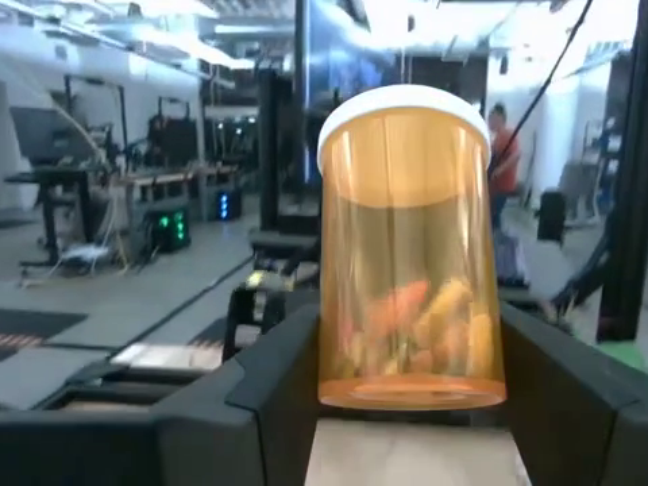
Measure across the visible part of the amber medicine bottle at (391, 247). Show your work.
Real span: about 3.7 cm
Endpoints: (323, 247), (492, 247)
Apparent span = 492 - 323 = 169 px
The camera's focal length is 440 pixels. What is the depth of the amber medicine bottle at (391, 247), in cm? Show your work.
Depth = focal length * real span / apparent span = 440 * 3.7 / 169 = 9.6 cm
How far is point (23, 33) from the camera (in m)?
4.38
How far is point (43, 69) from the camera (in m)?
4.45
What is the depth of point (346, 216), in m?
0.09
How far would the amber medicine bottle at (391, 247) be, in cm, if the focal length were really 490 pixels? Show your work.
Depth = focal length * real span / apparent span = 490 * 3.7 / 169 = 10.7 cm
